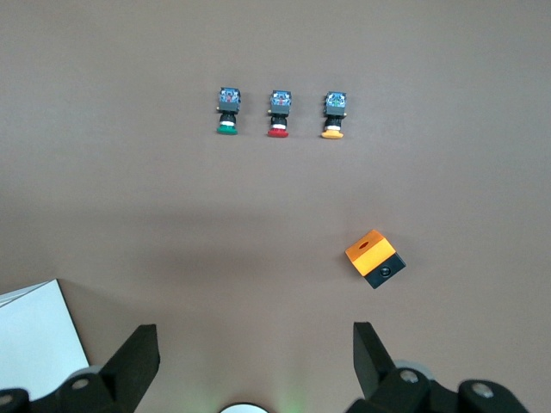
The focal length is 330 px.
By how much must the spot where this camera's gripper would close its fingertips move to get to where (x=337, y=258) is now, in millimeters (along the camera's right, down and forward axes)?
(128, 40, 492)

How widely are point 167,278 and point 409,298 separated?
487 millimetres

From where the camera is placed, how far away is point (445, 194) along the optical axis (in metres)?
0.631

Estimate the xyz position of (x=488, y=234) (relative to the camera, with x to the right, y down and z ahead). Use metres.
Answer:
(0.408, 0.052, 0.640)

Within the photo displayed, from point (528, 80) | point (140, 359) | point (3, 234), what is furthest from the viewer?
point (3, 234)

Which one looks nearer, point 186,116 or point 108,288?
point 186,116

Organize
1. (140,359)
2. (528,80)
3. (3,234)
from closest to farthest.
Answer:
(140,359), (528,80), (3,234)

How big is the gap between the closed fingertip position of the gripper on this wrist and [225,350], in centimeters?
58.7

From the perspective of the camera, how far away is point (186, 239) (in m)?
0.658

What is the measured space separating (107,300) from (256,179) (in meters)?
0.398

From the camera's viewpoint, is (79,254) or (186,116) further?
(79,254)

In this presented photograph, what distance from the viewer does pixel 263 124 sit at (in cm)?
62.3

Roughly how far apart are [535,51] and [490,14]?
0.347 feet

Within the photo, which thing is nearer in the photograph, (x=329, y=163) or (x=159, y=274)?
(x=329, y=163)

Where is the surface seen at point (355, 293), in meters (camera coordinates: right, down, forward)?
(0.157, 0.172, 0.665)

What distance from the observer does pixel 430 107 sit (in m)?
0.609

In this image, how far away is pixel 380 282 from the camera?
1.915 ft

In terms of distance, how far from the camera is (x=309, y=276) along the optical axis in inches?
26.09

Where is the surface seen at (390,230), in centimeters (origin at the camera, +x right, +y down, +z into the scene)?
(21.8, 4.3, 64.4)

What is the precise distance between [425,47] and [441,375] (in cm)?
64.8

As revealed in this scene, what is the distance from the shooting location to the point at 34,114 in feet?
2.063

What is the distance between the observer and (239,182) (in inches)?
25.18

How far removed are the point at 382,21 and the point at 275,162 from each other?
316 millimetres

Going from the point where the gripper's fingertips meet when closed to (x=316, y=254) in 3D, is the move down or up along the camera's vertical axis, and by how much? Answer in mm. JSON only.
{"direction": "down", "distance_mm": 31}

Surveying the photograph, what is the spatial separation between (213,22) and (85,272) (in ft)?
1.792

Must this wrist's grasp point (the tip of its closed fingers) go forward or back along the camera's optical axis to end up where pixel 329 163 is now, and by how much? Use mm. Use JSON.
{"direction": "forward", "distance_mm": 466}

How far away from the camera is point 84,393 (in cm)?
9.9
